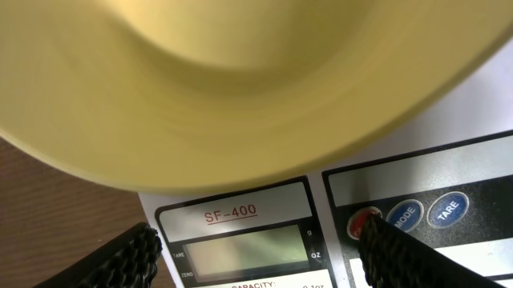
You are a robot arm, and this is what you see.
(1) Please report the left/right offset of the red button at (359, 223) from the gripper. Report lengths in centimetres.
Solution: Right: 4.0 cm
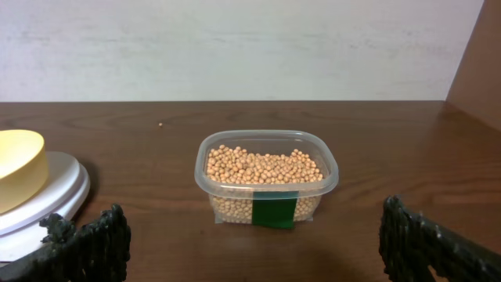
(2) Please report the left/right offset of the pale yellow-green bowl at (17, 178) from the gripper. Report lengths in centimetres.
Solution: Left: 23.0 cm
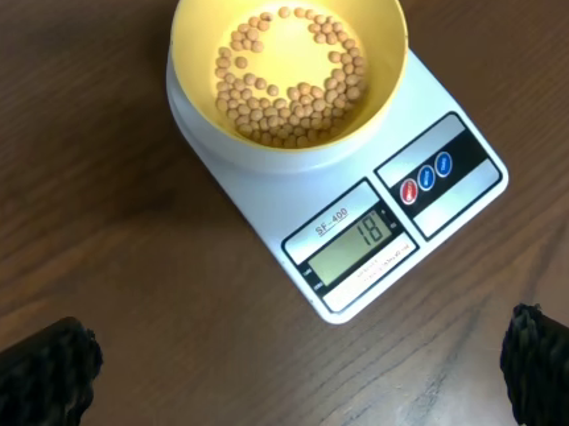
(3) Please report the left/right offset of the white scale at (454, 202) from the gripper. Report lengths in centimetres.
Solution: Right: 9.8 cm
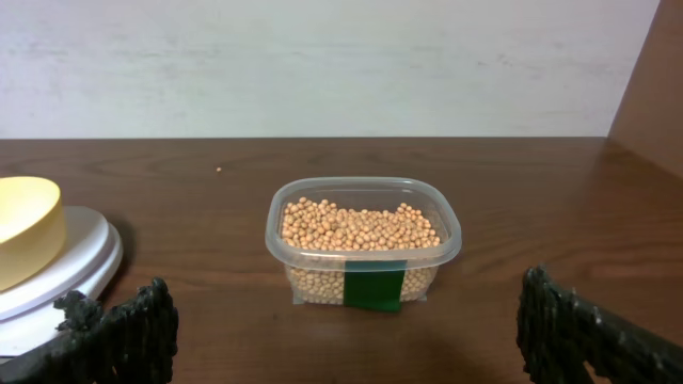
(4) Please report the left/right offset of the beans at (361, 226) from the gripper. Report lengths in centimetres.
Solution: Right: 1.9 cm
